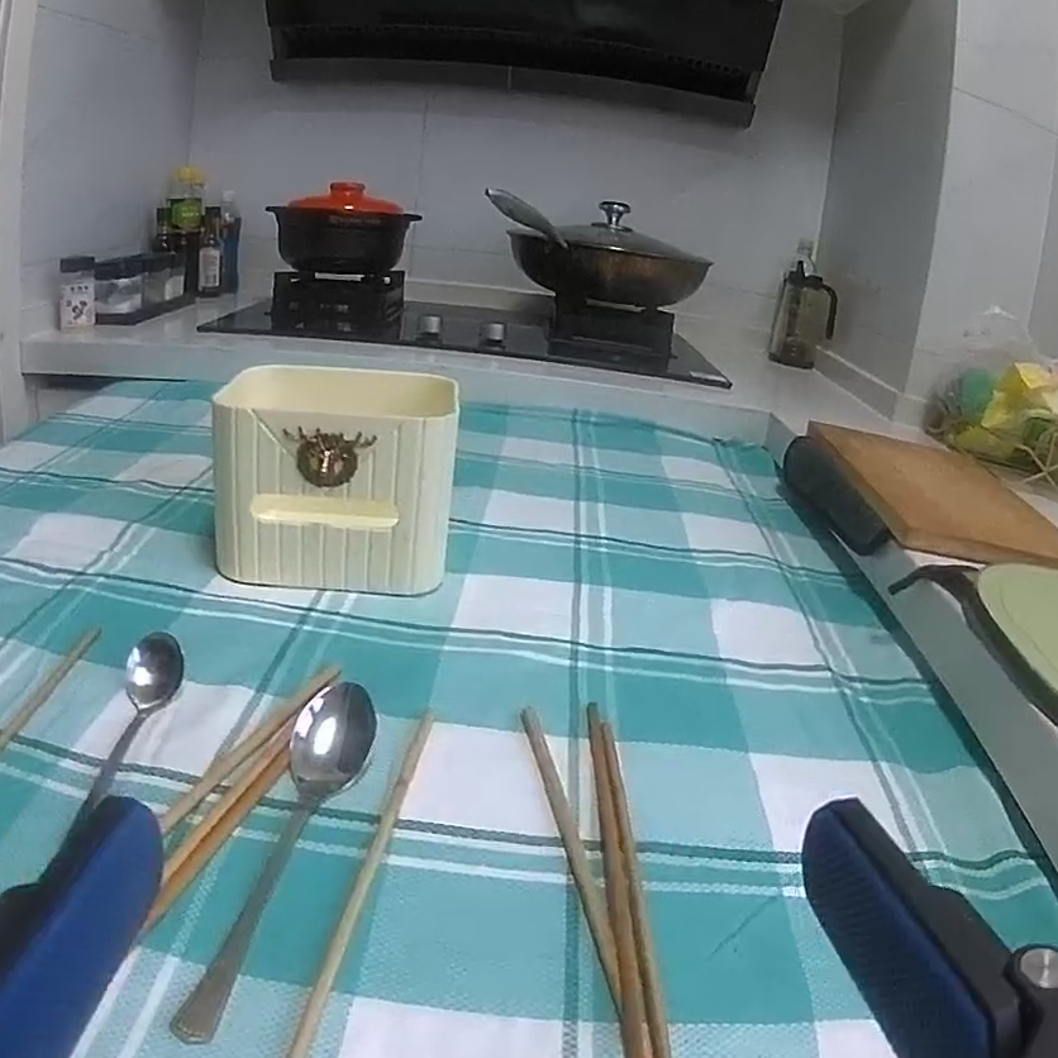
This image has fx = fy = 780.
1. Before the grasp: does the cream utensil holder at (x=334, y=468) fit within a 70 mm grip aperture? Reply YES or NO.
NO
2. Estimate how far the wooden cutting board at (x=945, y=503) lies from the small spoon at (x=334, y=732) in the physical scene. I need it in millimetres. Leave out the unit.
549
3. Please tell me whether the cream utensil holder at (x=334, y=468) or the small spoon at (x=334, y=732) is farther from the camera.
cream utensil holder
4. Compute the depth of the wooden cutting board in camera coordinates. I need it in millimetres. Leave out the unit.
593
